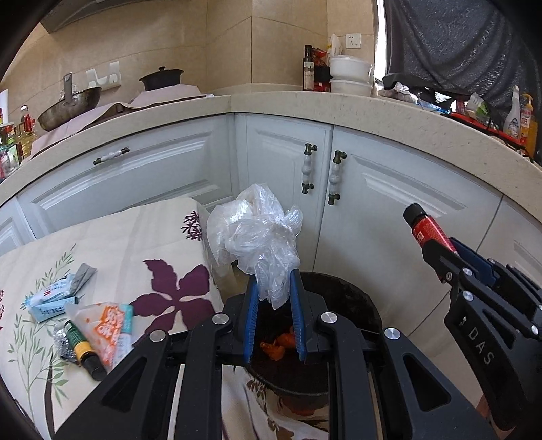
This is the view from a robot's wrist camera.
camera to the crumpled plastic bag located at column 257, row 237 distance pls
I'd say 0.113 meters.
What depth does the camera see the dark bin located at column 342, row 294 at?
That's 0.415 meters.
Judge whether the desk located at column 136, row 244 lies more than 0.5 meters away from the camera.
no
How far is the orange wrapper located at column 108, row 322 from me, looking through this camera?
About 0.123 meters from the camera.
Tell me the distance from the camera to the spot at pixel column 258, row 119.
The depth is 0.536 meters.
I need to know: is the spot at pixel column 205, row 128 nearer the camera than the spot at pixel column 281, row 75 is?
yes
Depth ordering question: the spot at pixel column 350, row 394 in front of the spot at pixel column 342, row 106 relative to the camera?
yes
